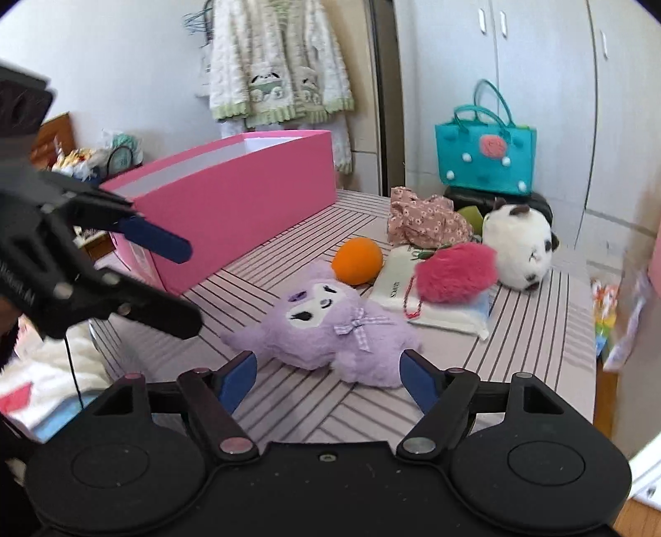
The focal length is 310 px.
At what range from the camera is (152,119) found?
121.1 cm

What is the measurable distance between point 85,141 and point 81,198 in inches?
54.70

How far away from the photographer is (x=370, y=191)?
4.653 feet

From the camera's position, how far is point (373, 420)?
162mm

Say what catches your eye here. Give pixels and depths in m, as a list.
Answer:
- purple plush (331, 327): 0.186 m

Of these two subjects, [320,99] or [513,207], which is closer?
[513,207]

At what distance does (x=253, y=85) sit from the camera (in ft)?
3.016

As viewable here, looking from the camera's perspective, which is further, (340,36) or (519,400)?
(340,36)

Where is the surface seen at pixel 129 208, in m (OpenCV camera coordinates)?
(-0.142, -0.045, 0.184)

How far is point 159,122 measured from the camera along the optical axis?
1.246 m

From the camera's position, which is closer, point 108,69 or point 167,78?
point 108,69

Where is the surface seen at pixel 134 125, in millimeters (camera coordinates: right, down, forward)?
(-931, -707, 1154)

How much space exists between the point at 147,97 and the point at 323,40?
871 millimetres

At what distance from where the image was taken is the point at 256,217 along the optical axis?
34.5 cm

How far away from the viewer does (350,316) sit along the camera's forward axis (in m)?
0.193

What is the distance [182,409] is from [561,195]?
115.5 centimetres

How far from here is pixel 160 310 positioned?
12.2cm

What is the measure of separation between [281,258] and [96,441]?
0.290 meters
